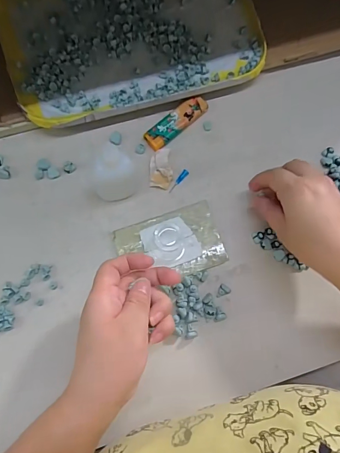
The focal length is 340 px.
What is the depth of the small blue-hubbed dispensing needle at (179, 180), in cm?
36.3
